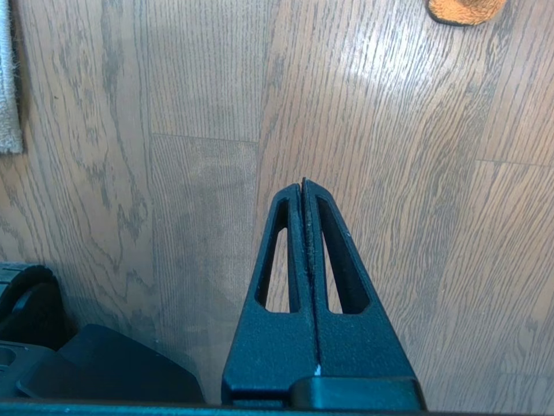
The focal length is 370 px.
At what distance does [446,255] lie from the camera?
47.9 cm

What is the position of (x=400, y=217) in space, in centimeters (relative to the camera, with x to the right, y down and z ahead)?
(15.2, 1.1, 46.0)

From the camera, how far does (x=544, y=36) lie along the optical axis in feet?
1.263

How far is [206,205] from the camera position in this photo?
456 millimetres

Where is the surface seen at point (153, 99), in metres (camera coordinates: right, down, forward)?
(-0.139, -0.122, 0.410)

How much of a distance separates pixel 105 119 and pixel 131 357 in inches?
12.14

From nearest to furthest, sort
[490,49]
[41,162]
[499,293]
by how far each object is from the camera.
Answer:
[490,49], [41,162], [499,293]

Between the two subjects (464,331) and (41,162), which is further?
(464,331)

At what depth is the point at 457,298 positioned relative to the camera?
1.649 feet

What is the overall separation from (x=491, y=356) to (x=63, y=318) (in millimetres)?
618

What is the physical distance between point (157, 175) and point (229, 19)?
193mm

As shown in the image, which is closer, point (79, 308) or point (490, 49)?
point (490, 49)

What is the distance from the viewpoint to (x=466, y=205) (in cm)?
45.4

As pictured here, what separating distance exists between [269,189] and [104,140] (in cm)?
20.1

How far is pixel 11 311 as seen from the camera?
1.355 feet

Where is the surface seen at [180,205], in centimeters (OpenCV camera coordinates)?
(-12.0, -0.3, 45.6)

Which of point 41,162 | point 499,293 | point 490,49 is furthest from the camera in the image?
point 499,293

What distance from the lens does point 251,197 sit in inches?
17.76

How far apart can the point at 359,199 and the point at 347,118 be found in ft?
0.321

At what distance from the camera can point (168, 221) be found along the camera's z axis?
1.522 ft

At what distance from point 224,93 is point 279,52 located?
0.073 metres

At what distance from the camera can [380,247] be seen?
47.6cm

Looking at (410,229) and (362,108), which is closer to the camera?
(362,108)
